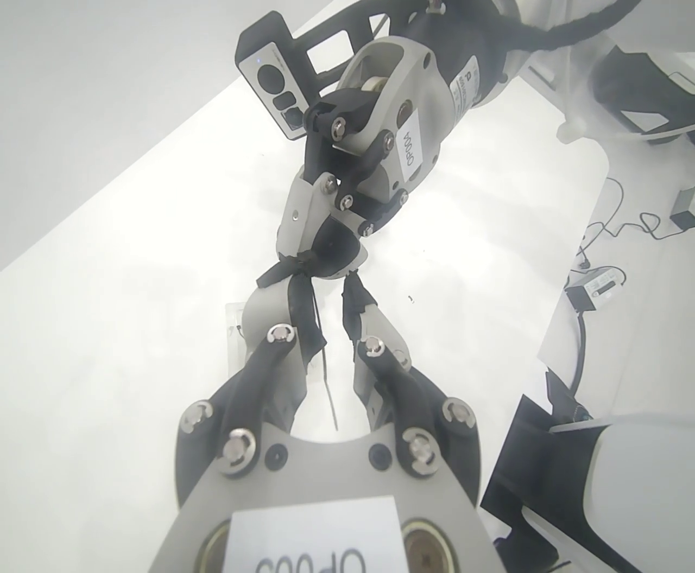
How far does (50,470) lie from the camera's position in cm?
23.2

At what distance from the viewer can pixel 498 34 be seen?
0.394 ft

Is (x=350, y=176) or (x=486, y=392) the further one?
(x=486, y=392)

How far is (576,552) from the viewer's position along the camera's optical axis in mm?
330

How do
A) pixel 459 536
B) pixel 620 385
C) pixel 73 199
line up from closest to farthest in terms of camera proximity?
1. pixel 459 536
2. pixel 73 199
3. pixel 620 385

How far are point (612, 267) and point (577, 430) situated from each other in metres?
1.350

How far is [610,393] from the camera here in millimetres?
1187

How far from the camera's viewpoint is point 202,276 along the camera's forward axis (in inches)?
11.57

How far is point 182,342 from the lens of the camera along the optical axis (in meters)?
0.276

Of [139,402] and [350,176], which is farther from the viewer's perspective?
[139,402]

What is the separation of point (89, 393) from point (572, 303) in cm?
182.2

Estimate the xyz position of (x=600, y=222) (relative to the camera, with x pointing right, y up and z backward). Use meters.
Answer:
(1.536, 0.358, -1.398)

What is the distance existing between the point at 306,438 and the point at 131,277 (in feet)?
0.902

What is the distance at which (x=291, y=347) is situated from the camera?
3.46 inches

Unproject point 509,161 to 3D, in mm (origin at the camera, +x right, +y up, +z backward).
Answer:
(311, 219, -431)

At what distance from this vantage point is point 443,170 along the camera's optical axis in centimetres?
39.8

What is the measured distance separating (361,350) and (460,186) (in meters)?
0.412
